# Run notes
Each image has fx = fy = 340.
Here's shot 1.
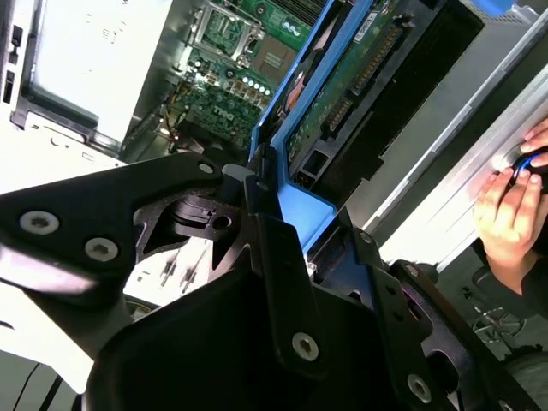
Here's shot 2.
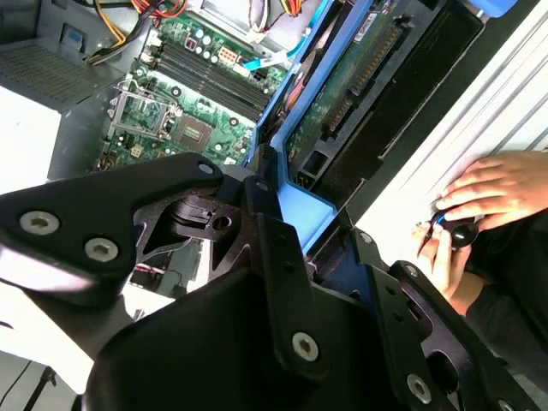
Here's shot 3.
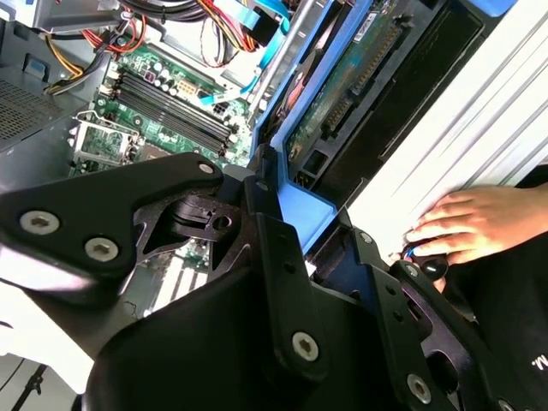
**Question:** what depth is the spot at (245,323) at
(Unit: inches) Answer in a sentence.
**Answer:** It's about 2.9 in away.

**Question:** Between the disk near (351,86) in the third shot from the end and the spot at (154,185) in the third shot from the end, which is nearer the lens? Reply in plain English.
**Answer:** The spot at (154,185) in the third shot from the end.

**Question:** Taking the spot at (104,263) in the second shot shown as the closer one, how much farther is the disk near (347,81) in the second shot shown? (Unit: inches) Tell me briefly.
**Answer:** Close to 2.2 in.

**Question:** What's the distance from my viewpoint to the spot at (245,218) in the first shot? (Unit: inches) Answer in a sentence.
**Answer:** It's roughly 4.1 in from the lens.

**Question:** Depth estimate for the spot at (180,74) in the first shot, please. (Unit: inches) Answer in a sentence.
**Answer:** It's 15.4 in away.

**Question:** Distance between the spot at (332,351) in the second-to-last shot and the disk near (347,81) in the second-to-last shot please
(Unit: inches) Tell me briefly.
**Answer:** roughly 3.6 in

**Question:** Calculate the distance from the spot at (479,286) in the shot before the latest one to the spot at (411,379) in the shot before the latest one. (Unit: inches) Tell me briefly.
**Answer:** Estimated: 24.7 in.

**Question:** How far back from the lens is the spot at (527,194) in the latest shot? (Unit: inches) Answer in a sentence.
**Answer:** It's about 17.2 in away.

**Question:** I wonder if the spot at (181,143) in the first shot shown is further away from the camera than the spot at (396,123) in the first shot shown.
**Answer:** yes

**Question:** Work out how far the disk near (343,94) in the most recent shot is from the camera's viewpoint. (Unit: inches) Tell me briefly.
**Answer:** Estimated at 4.8 in.

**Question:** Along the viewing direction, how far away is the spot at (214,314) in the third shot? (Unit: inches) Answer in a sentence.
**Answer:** I'd estimate 2.8 in.

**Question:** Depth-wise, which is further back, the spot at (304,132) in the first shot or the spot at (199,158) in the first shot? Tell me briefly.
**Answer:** Looks like the spot at (304,132) in the first shot.

